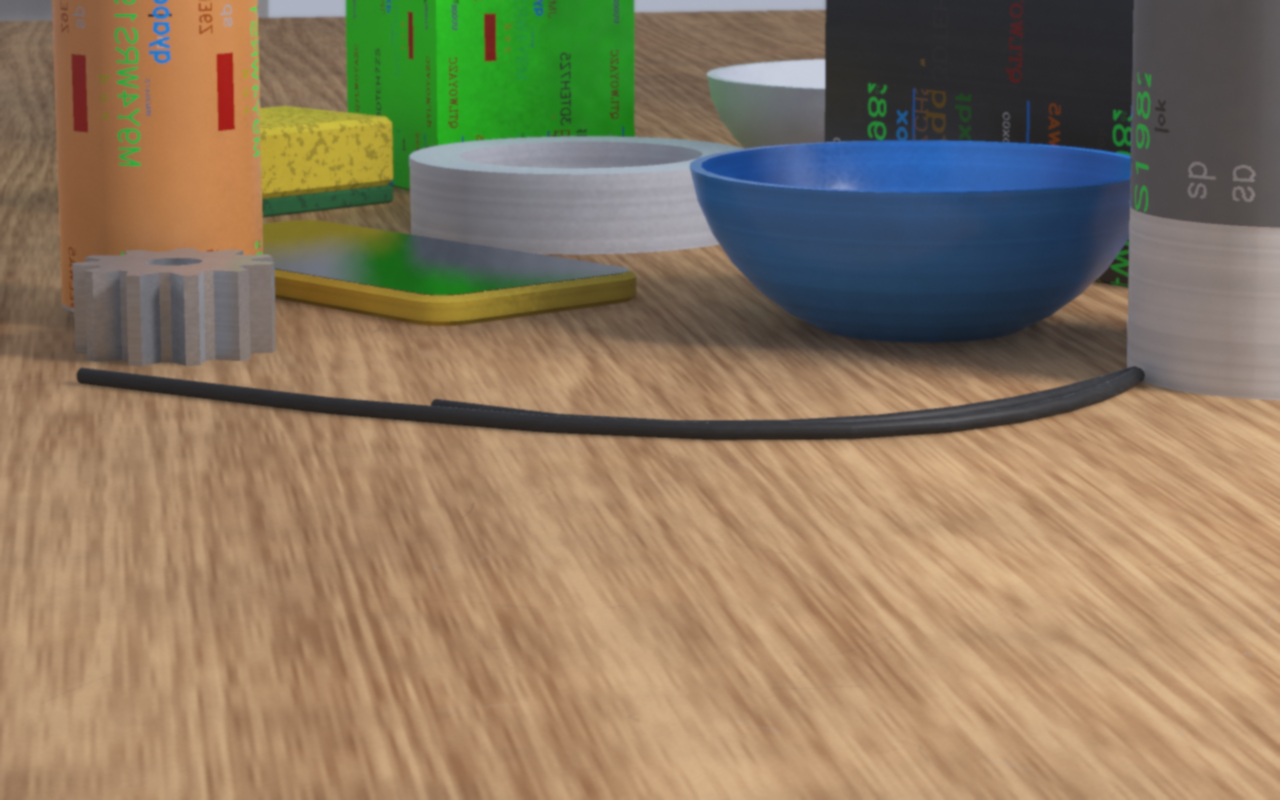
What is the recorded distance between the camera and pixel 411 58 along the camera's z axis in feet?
3.963

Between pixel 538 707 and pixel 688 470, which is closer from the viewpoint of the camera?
pixel 538 707

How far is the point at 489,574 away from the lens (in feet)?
2.126

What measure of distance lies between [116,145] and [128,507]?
0.739 ft

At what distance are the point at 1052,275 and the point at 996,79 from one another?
6.08 inches

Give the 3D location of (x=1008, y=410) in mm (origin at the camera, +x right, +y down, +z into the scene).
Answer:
(82, 2, 788)

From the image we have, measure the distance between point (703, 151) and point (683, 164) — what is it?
3.7cm

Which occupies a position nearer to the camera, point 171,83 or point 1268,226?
point 1268,226

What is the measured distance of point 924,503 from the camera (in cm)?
70.8

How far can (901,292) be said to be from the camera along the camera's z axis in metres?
0.878

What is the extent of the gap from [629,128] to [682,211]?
0.531ft

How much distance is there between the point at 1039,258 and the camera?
2.875 feet

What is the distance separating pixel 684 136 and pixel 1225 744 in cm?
87.3

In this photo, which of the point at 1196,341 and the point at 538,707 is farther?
the point at 1196,341

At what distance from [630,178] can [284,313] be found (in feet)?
0.489

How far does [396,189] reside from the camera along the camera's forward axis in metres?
1.224

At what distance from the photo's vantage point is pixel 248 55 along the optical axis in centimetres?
92.5

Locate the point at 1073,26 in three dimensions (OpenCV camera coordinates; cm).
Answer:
(12.1, -10.5, 99.8)

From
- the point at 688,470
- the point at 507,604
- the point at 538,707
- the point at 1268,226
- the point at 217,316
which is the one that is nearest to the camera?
the point at 538,707

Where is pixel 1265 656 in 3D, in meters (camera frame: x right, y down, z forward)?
(0.103, 0.042, 0.587)

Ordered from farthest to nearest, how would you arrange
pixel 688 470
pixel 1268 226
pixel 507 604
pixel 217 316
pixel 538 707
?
1. pixel 217 316
2. pixel 1268 226
3. pixel 688 470
4. pixel 507 604
5. pixel 538 707

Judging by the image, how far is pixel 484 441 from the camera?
774 mm

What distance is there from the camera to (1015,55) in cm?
101.8
